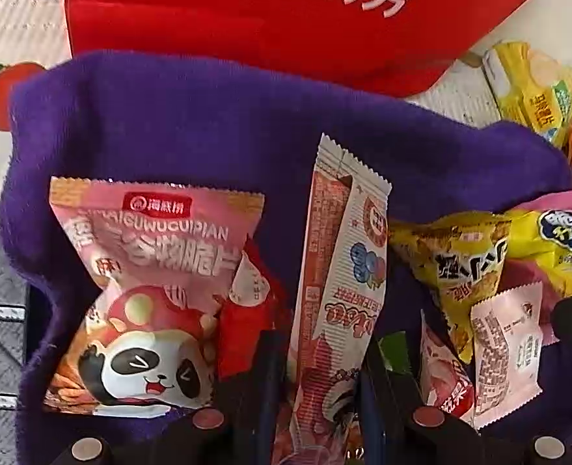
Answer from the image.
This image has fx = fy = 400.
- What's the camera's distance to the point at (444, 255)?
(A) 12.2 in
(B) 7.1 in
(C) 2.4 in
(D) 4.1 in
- B
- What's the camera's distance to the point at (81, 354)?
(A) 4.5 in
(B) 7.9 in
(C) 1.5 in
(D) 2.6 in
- A
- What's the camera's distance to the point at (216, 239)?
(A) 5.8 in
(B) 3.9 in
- A
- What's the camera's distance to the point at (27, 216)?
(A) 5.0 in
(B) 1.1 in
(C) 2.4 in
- A
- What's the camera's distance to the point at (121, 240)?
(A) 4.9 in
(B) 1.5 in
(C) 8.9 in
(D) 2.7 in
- A
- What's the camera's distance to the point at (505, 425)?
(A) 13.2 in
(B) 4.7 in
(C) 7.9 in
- C
